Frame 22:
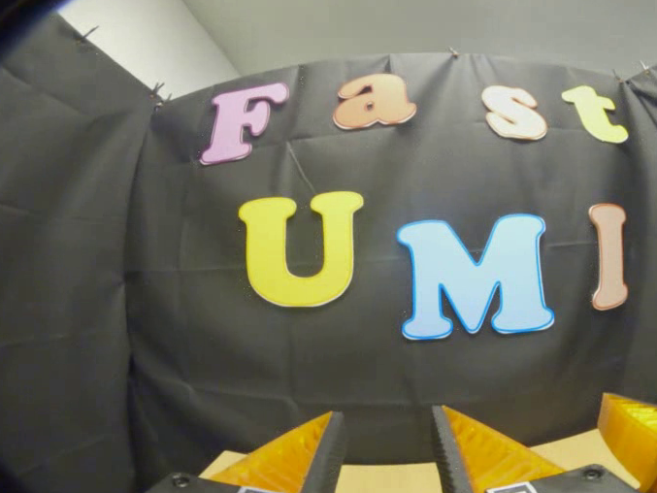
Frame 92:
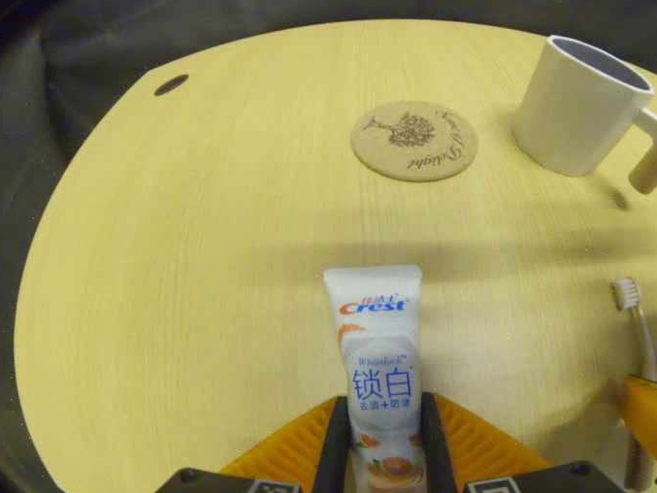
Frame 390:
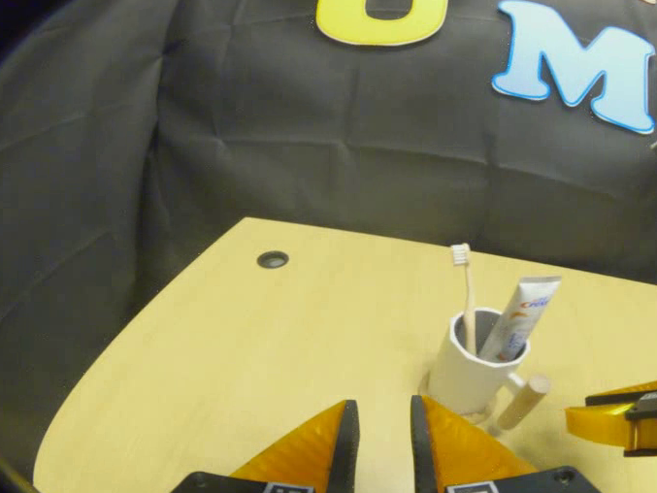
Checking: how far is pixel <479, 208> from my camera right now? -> Roughly 25.9 inches.
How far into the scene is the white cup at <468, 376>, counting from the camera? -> About 9.0 inches from the camera.
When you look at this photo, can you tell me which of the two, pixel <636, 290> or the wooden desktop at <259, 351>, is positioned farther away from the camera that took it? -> It's pixel <636, 290>.
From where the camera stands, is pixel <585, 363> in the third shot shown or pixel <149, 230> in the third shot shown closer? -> Pixel <585, 363> in the third shot shown is nearer.
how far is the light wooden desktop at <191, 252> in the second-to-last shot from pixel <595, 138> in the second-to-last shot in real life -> I'd say 10.6 inches.
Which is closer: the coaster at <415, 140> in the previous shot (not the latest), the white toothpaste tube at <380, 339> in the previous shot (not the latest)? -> The white toothpaste tube.
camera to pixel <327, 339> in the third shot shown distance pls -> Looks like 15.4 inches.
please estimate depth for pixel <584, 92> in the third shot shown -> Close to 16.3 inches.
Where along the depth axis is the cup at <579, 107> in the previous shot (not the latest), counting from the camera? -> Roughly 4.6 inches from the viewpoint.
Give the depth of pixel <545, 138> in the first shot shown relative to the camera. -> Roughly 28.8 inches from the viewpoint.
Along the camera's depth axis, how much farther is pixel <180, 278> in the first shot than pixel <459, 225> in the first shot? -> Something like 6.0 inches.
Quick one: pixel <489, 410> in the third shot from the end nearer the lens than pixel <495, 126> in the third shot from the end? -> Yes
